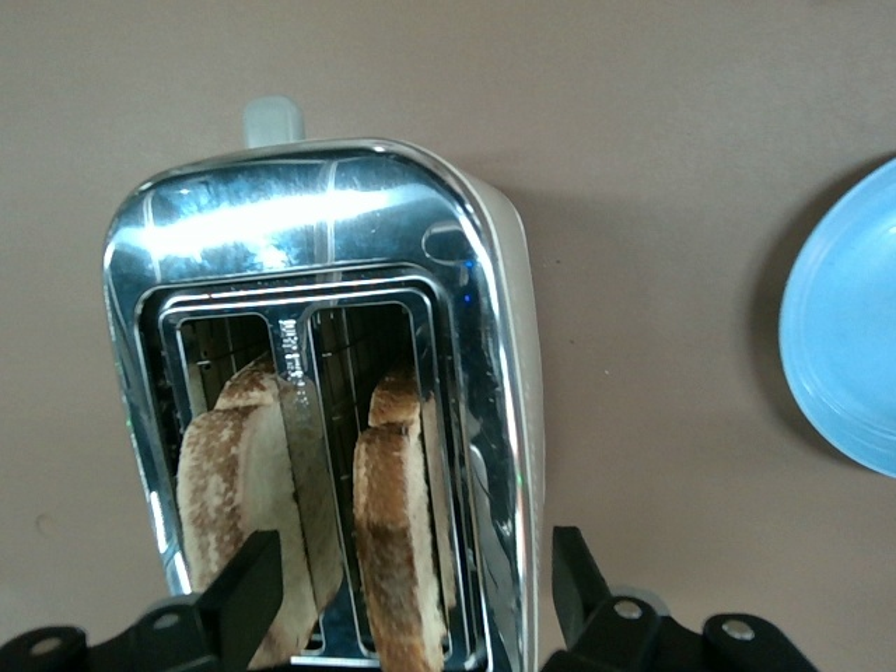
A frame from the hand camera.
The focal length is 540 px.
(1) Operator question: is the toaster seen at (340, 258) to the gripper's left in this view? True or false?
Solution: true
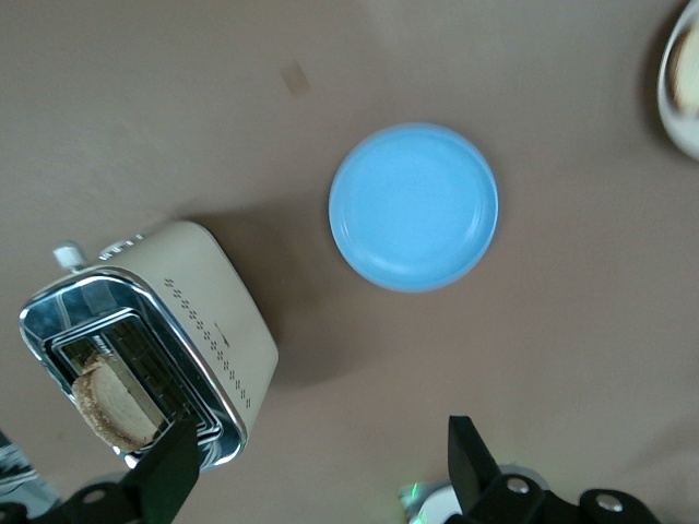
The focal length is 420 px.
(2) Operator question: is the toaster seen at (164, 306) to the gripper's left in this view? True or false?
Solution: true
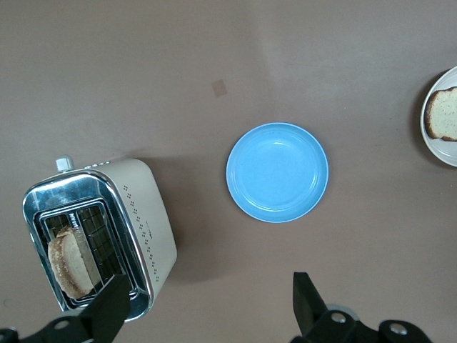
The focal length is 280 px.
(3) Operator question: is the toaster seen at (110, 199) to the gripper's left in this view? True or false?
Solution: true
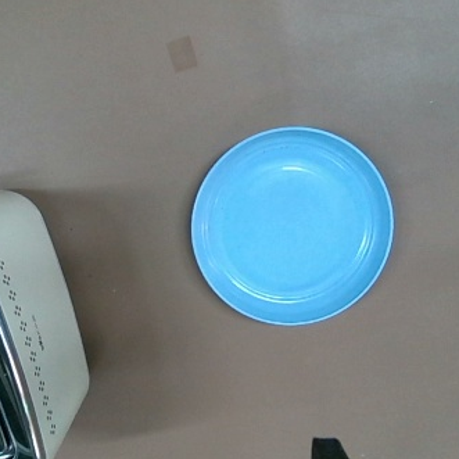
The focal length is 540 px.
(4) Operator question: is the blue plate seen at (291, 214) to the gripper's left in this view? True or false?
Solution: false
